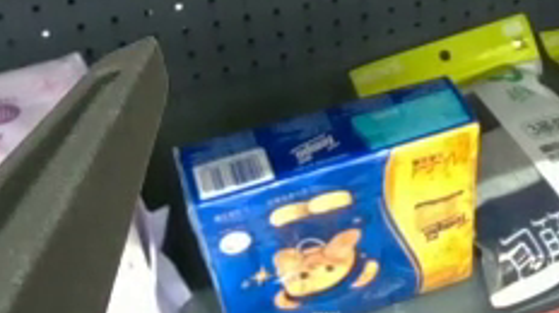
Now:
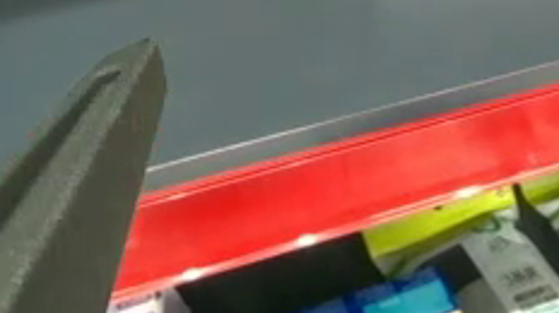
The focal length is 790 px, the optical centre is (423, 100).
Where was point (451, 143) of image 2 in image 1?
out of view
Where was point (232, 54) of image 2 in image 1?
out of view
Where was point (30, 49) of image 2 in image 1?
out of view
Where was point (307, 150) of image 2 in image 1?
out of view
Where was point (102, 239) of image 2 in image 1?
on the gripper
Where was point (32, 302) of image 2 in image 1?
on the gripper
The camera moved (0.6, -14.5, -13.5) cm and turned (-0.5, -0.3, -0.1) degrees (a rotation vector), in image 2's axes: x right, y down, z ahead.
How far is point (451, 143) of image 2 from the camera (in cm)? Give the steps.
Same point in image 1: out of view, so can't triangulate
Depth: about 33.9 cm
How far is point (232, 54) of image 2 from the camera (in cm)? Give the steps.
Same point in image 1: out of view, so can't triangulate
Depth: about 35.8 cm
